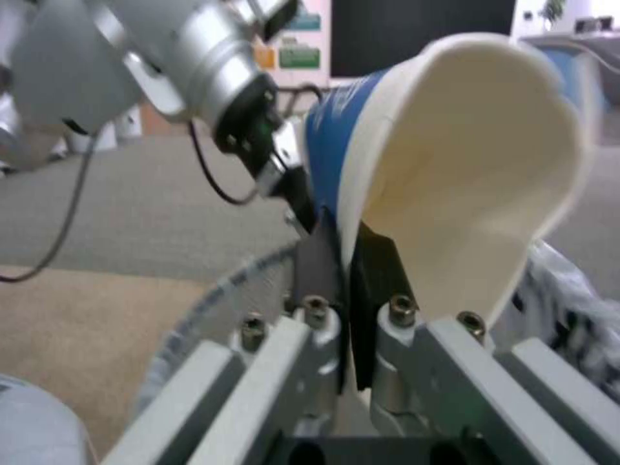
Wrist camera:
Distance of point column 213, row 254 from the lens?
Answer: Point column 213, row 254 has a depth from the camera of 119.1 centimeters.
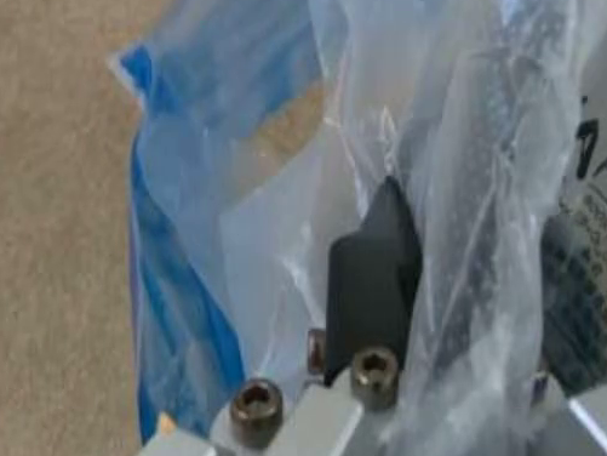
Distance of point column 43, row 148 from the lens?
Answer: Point column 43, row 148 has a depth from the camera of 42.6 centimeters.
